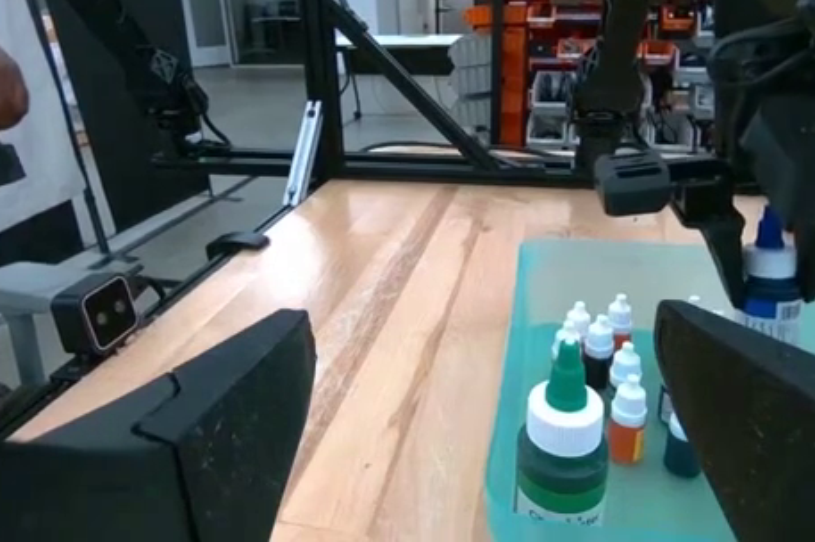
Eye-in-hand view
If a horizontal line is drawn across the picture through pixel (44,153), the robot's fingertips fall below it.
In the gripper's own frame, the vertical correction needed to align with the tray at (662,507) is 6.7 inches down.
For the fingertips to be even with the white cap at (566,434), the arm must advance 3.0 inches.
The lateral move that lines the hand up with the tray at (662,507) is 4.0 inches to the right.
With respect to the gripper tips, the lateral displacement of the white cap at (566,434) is 1.5 inches to the right.
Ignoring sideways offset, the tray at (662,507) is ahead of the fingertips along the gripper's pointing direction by 4.6 inches.
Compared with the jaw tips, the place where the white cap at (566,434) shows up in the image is lower.
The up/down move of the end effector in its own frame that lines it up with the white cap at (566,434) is 3.6 inches down.
